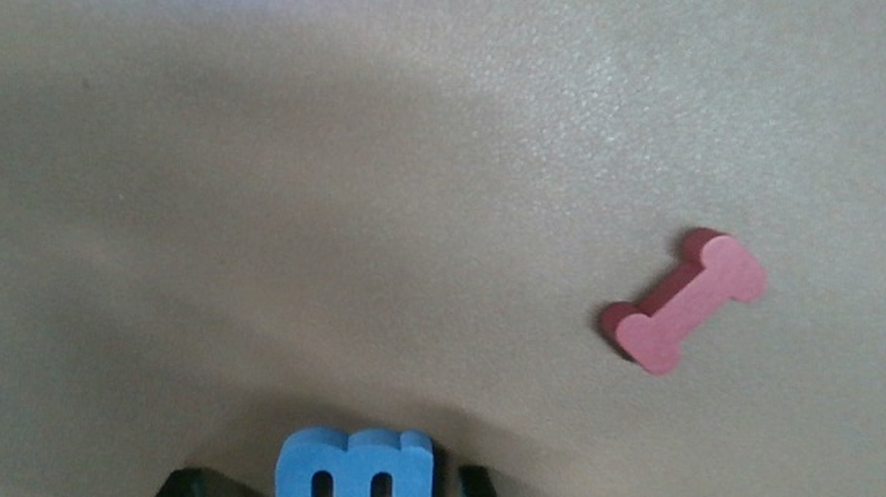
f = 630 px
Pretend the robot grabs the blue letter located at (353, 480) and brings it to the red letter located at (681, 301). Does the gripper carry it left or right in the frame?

right

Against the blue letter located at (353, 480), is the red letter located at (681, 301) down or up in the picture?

up

